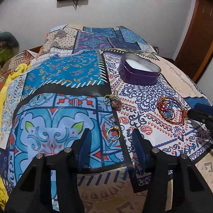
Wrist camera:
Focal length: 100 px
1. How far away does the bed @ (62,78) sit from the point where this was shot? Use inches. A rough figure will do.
7 inches
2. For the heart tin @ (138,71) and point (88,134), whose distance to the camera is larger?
the heart tin @ (138,71)
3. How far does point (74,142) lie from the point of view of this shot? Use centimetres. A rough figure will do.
9 centimetres
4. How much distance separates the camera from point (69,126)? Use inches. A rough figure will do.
5 inches
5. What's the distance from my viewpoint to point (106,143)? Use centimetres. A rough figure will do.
13 centimetres
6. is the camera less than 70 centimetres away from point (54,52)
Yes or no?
yes
